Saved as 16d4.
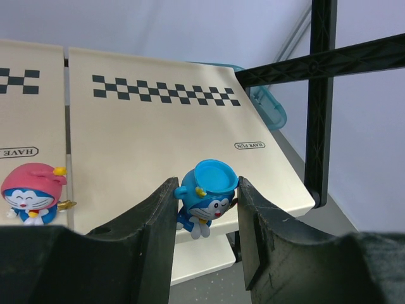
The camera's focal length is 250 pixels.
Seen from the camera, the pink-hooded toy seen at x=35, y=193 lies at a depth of 136 millimetres.
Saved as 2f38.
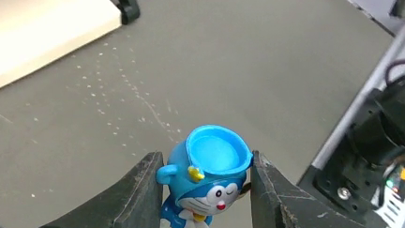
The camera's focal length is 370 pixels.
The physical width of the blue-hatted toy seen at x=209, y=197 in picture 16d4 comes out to 27 millimetres.
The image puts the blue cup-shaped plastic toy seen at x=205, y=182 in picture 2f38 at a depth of 121 millimetres.
